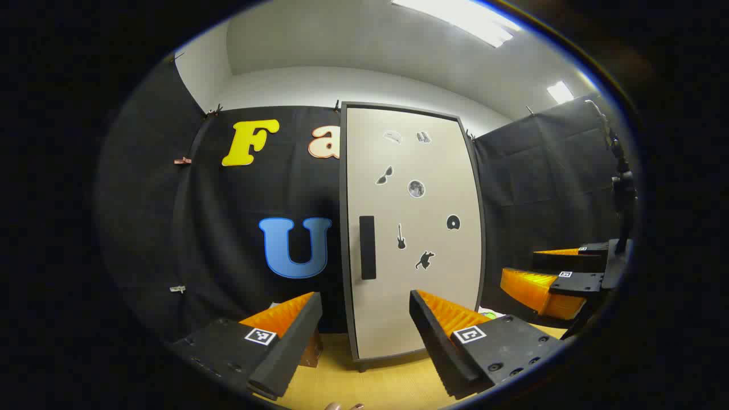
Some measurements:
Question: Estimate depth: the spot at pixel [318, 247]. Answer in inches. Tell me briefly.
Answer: It's 31 inches away.

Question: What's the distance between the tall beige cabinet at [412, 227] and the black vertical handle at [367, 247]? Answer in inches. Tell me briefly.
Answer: roughly 5 inches

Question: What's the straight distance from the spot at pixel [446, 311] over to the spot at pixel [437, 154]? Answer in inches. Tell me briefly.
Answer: They're about 18 inches apart.

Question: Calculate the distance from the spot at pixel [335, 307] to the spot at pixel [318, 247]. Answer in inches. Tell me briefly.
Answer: 14 inches

